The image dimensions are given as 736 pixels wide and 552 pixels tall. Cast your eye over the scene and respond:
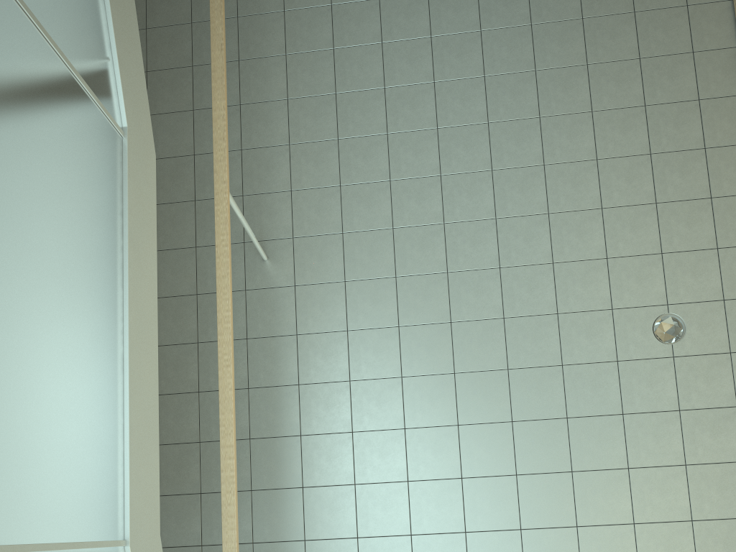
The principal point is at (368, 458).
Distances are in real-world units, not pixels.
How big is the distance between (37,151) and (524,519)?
2908 mm

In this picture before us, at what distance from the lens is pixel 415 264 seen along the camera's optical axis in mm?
3839

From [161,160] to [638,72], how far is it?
123 inches

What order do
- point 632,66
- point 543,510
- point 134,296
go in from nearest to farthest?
point 134,296, point 543,510, point 632,66

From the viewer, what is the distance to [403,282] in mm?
3834

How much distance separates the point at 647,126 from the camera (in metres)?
3.80

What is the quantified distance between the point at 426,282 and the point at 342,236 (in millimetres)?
625

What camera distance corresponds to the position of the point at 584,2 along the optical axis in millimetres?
3928

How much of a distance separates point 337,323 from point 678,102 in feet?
8.28

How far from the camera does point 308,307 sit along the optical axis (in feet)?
12.7

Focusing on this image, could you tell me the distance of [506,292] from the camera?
3763 millimetres

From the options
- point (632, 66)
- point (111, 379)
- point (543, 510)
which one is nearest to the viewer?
point (111, 379)

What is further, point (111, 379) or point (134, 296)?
point (134, 296)

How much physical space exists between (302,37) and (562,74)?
5.67 feet

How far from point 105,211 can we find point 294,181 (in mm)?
2131

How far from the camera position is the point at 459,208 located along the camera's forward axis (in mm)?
3851

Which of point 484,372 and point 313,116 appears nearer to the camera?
point 484,372

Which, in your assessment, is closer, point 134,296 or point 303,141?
point 134,296

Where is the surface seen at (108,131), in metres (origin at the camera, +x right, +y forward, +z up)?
(-0.93, 2.18, 1.17)

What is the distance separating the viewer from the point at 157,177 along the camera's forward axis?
4076mm

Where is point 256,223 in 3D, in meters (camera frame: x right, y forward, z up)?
(-0.72, 3.97, 1.53)

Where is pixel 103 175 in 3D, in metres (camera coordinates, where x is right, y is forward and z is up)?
(-0.92, 2.13, 0.99)

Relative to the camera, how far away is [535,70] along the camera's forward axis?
391 cm
